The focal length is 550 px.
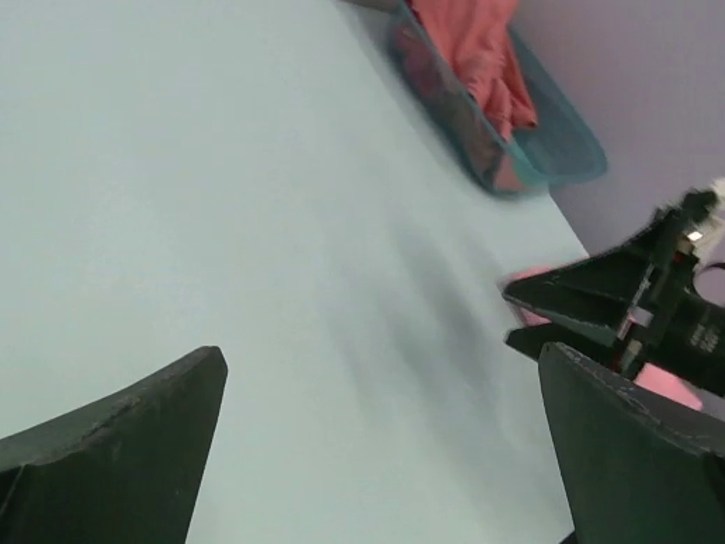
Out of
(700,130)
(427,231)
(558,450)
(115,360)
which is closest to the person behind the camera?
(558,450)

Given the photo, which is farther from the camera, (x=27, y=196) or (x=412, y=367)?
(x=412, y=367)

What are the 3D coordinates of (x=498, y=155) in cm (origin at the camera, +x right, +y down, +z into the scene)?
(16.4, -14.2, 66.5)

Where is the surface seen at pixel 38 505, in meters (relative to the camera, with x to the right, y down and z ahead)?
(-0.043, 0.031, 0.072)

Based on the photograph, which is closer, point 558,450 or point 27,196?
point 558,450

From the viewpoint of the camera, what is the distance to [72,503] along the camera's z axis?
0.08 metres

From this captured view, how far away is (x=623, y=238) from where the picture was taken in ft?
2.64

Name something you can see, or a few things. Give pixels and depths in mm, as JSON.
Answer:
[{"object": "tub", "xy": [559, 163], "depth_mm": 828}]

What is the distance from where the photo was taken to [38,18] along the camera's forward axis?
465 mm

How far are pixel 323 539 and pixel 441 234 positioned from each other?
348mm

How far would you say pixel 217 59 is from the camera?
558 mm

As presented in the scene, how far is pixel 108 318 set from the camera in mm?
356

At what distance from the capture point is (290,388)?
0.40 metres

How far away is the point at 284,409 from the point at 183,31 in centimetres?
39.2

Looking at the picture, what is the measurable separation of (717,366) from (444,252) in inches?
11.56

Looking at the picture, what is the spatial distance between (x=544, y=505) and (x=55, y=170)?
47.3 cm

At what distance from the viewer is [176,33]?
1.795 feet

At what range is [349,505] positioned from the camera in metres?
0.37
